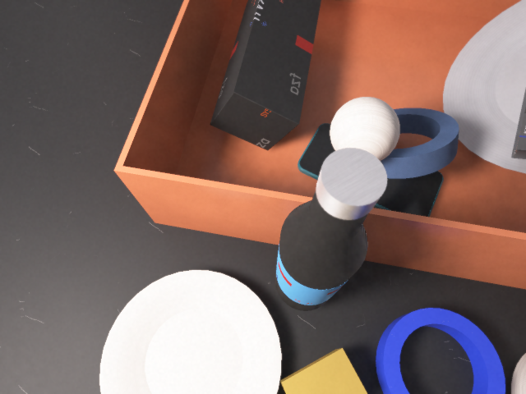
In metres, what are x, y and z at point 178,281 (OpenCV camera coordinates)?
(-0.083, 0.083, 0.358)

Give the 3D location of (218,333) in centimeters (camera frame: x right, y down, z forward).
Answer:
(-4.3, 13.2, 34.9)

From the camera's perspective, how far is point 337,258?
0.216m

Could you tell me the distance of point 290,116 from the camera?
0.375 metres

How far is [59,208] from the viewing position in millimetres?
410

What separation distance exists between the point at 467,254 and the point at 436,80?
0.887ft

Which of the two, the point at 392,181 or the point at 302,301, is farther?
the point at 392,181

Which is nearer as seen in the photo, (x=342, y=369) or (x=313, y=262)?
(x=313, y=262)

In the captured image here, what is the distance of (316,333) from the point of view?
1.156 ft

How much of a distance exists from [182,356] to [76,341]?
4.18 inches

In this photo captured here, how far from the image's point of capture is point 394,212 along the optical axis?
0.905 ft

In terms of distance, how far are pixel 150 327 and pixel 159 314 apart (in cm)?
1.4

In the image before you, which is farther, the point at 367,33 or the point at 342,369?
the point at 367,33

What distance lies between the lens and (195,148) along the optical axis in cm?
43.9

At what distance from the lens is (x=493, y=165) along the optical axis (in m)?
0.426

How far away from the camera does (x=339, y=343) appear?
34.8cm

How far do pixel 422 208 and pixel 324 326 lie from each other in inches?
6.55
